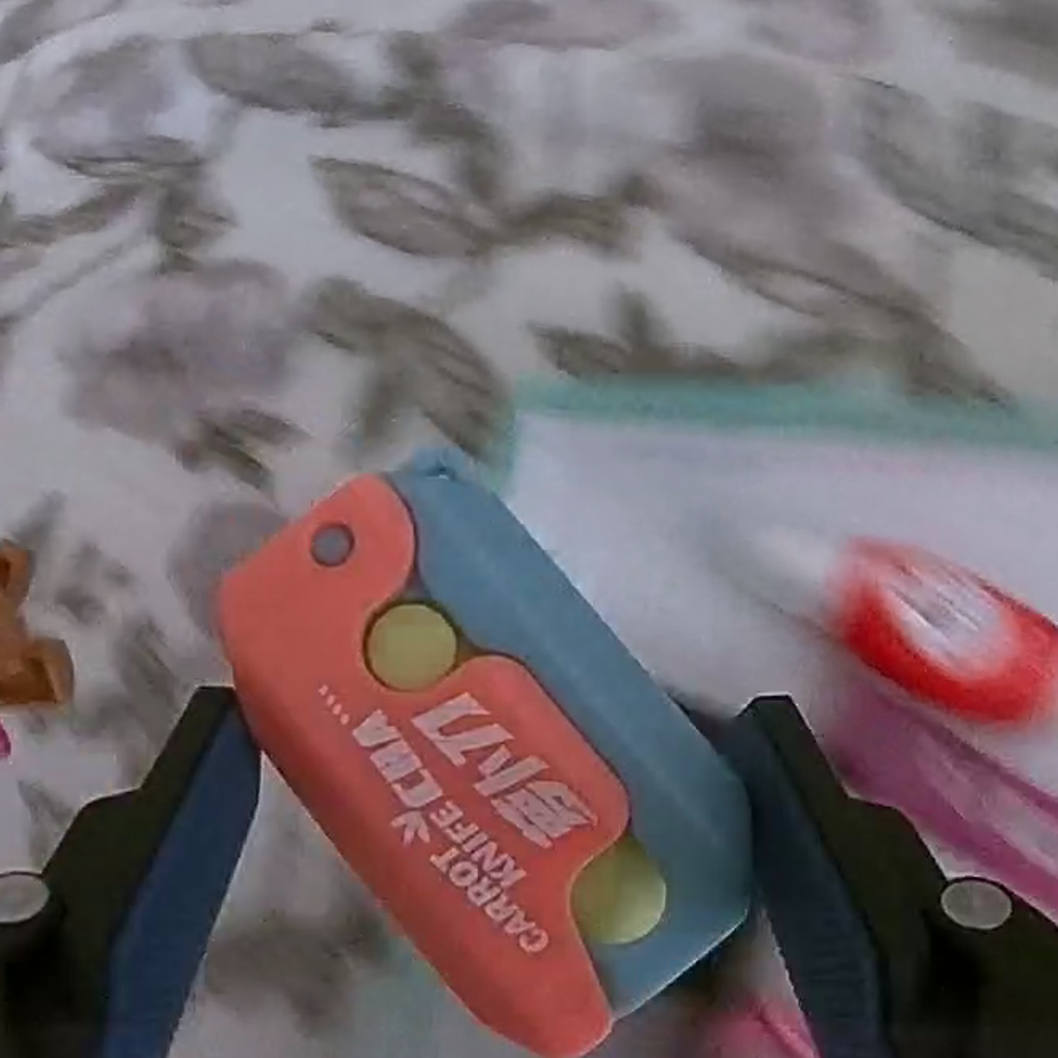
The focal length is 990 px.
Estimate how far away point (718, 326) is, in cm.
23.7
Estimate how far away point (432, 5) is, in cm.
30.4
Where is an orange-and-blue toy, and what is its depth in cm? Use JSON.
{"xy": [468, 733], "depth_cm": 10.5}
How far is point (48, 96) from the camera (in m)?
0.32
